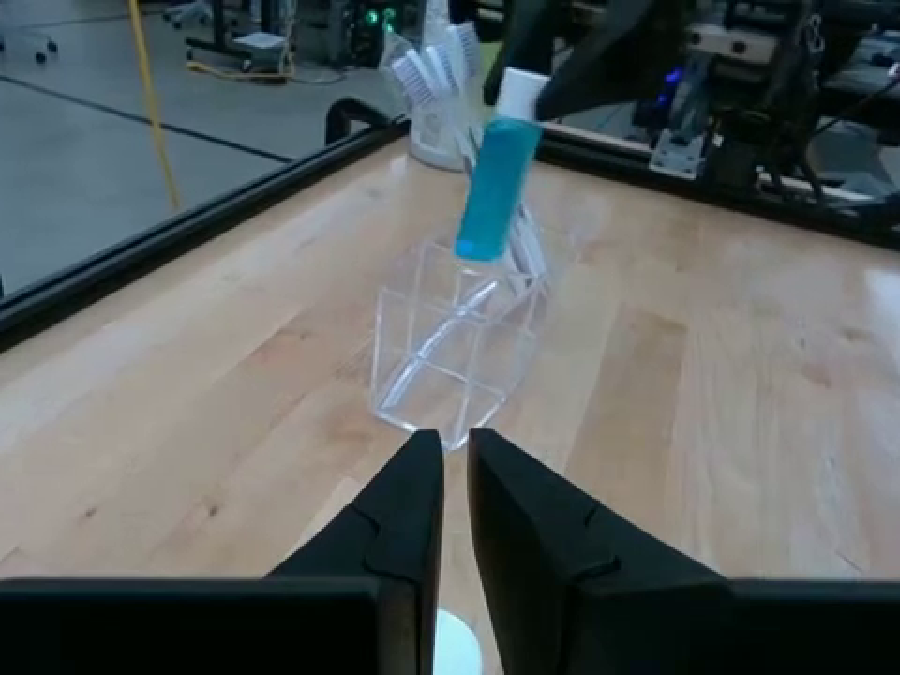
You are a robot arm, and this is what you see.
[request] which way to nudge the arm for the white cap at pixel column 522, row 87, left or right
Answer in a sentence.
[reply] The side of the gripper that the white cap at pixel column 522, row 87 is on is the right.
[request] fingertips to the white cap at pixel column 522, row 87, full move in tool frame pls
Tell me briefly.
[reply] Shift 4.6 cm right, 7.0 cm up and 19.4 cm forward.
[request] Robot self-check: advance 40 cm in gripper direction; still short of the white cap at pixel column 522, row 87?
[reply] no
